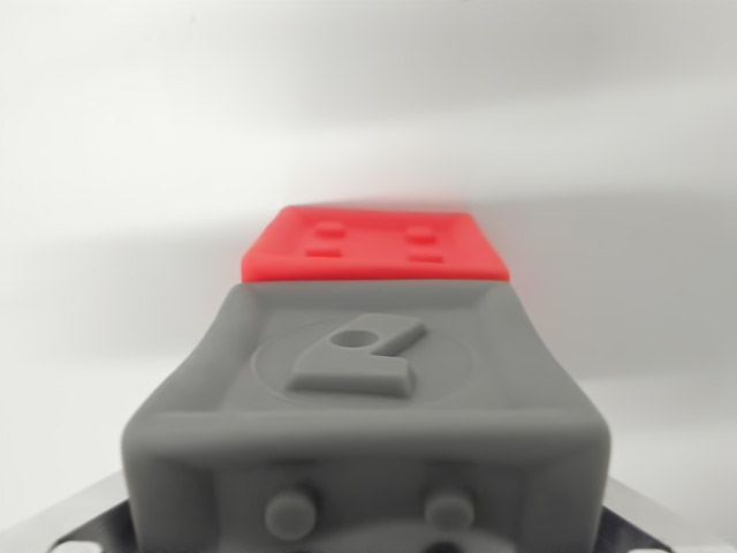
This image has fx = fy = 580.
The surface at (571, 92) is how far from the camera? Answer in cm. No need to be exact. around 16 cm
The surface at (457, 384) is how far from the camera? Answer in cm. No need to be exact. around 8 cm
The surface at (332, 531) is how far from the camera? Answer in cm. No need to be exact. around 7 cm
